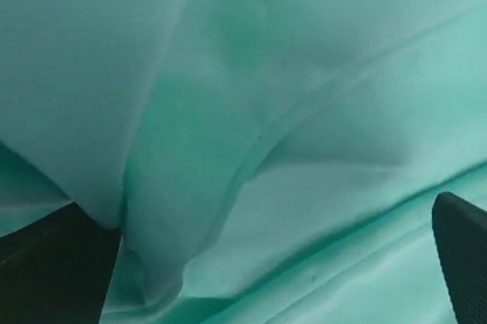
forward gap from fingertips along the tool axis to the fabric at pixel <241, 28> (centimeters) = 2.7
